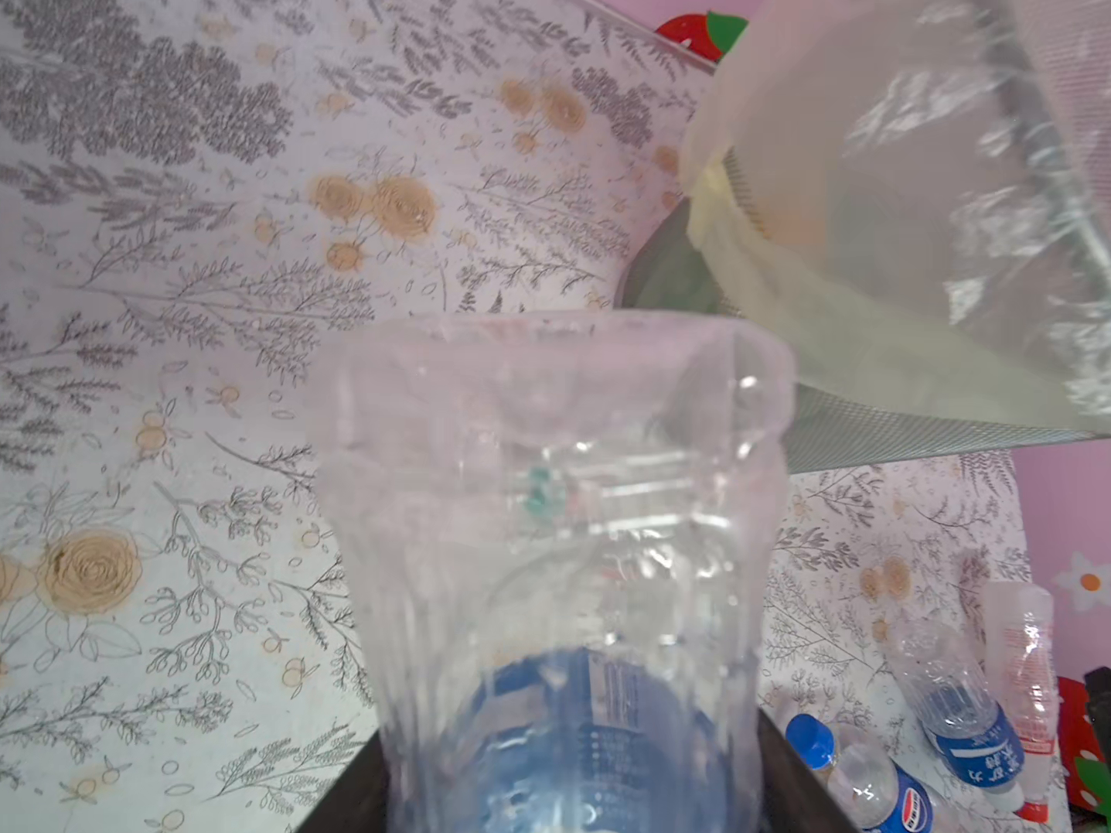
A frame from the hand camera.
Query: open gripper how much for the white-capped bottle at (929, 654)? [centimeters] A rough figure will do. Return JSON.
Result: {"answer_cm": 6}
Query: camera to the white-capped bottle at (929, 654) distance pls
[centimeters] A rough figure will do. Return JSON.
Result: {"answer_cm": 47}
